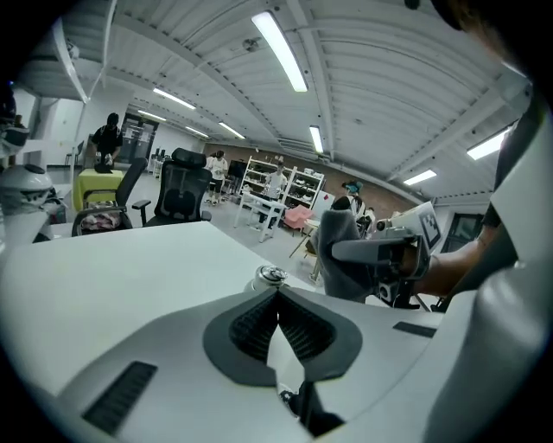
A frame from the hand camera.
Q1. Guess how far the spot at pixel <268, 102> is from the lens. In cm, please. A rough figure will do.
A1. 239 cm

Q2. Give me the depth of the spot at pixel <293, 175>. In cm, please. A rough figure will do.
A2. 427 cm

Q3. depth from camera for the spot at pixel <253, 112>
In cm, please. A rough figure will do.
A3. 273 cm

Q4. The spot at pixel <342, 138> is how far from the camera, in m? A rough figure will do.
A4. 2.76 m

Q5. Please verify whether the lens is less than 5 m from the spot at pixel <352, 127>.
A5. Yes

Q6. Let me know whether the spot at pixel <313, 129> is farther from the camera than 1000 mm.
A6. Yes

